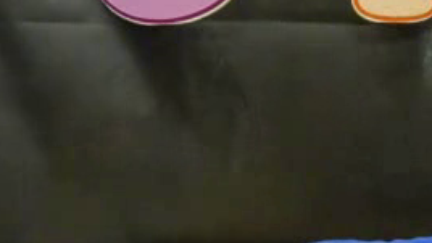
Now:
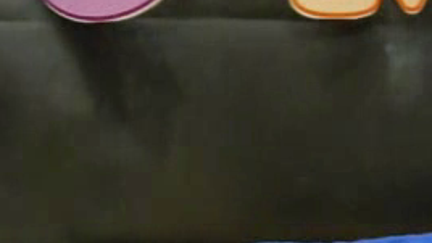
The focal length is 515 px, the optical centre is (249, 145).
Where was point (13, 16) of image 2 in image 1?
[73, 18]
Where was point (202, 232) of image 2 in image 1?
[267, 230]
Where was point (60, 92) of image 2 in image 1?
[122, 93]
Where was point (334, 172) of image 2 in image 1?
[394, 172]
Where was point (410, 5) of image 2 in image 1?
out of view
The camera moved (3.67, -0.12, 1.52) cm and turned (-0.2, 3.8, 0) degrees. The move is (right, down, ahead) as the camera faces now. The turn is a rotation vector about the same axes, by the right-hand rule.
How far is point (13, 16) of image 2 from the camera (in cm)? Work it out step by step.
In image 1: (73, 18)
Lens distortion: too large to triangulate
Estimated depth ≈ 61.8 cm
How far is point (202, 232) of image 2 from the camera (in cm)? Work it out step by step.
In image 1: (267, 230)
Lens distortion: too large to triangulate
Estimated depth ≈ 65.9 cm
